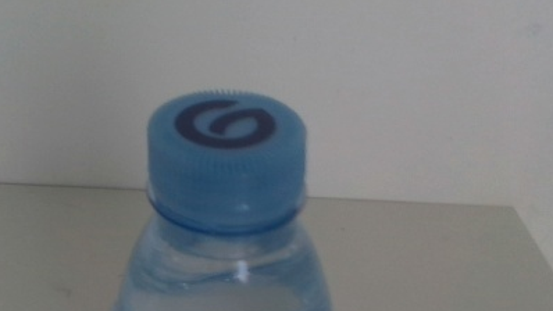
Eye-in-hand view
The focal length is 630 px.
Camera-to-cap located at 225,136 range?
14.6 in
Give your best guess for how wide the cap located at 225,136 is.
3.7 in
